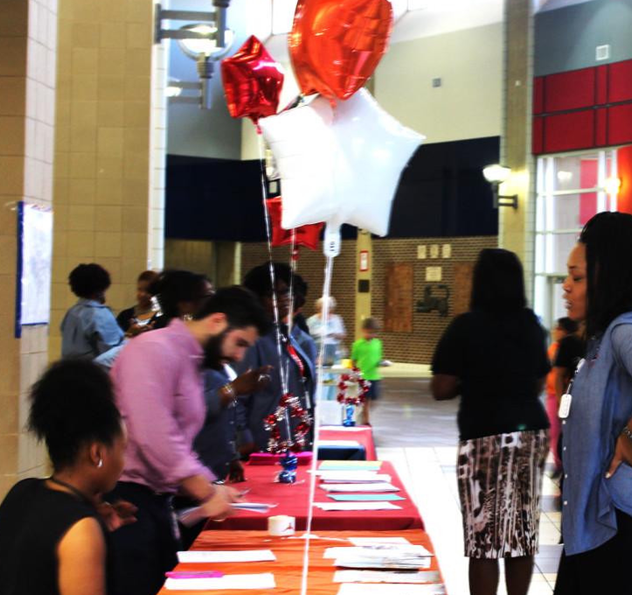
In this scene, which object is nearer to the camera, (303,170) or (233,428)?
(303,170)

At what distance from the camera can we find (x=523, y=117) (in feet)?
58.9

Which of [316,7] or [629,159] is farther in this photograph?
[629,159]

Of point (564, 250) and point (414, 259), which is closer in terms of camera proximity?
point (564, 250)

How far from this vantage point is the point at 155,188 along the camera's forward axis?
9007 mm

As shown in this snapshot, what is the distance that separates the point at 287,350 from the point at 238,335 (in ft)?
6.46

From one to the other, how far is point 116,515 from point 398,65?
1957cm

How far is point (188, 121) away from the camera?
906 inches

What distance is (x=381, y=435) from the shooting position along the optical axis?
11.7 meters

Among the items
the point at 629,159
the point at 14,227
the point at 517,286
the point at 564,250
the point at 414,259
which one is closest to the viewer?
the point at 517,286

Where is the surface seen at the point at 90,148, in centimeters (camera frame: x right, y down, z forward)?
(-181, -120, 869)

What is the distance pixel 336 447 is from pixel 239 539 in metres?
2.08

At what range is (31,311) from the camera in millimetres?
5148

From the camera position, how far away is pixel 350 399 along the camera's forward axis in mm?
5833

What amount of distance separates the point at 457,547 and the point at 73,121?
4.75 metres

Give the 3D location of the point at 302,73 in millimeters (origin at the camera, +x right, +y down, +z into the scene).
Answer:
(-41, -705, 3404)

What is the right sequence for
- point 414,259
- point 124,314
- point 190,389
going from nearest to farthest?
point 190,389
point 124,314
point 414,259

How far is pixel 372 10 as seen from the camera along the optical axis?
335 centimetres

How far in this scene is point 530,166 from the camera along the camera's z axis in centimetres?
1785

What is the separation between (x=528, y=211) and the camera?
17.8 metres

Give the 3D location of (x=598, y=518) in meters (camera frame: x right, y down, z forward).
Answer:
(0.63, 0.49, 2.39)

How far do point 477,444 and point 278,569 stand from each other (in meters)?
1.34

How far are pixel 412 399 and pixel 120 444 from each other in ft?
46.4
